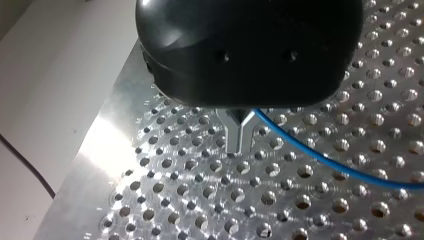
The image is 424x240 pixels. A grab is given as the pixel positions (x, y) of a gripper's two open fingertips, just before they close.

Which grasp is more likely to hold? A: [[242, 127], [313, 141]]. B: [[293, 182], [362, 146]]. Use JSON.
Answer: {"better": "A", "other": "finger_hits_object"}

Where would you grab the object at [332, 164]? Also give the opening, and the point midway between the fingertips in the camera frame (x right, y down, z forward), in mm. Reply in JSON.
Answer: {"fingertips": [[245, 169], [387, 128]], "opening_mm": 77, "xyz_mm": [54, 12, 165]}

